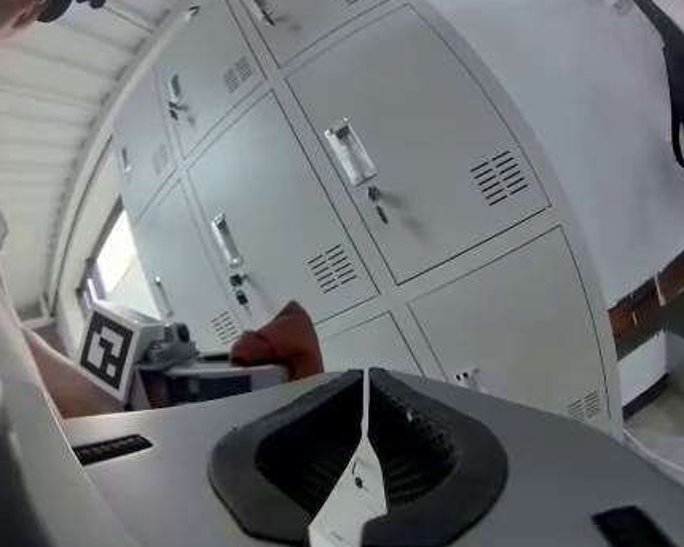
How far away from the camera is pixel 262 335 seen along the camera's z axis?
0.625ft

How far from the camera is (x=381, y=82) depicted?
30.7 centimetres

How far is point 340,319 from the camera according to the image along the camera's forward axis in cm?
39.8

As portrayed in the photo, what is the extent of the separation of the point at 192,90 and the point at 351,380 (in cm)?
68.3

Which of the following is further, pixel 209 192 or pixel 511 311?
pixel 209 192

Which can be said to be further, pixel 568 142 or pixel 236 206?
pixel 236 206

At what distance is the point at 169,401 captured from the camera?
16.6 centimetres

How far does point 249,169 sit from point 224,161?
0.236 ft

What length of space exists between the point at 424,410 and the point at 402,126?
0.361m

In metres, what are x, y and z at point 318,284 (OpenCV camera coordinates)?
(-0.040, 0.019, 0.401)

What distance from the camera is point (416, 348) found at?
0.366m

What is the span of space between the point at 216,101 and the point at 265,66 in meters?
0.134

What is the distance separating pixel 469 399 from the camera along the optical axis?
0.078 meters

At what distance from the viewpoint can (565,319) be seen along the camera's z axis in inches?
11.06

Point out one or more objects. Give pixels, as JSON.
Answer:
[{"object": "marker cube", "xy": [106, 346]}]

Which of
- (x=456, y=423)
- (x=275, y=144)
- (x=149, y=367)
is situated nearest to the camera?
(x=456, y=423)

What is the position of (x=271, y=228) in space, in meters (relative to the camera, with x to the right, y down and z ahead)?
(-0.124, -0.077, 0.411)

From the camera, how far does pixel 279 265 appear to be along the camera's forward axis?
418 mm
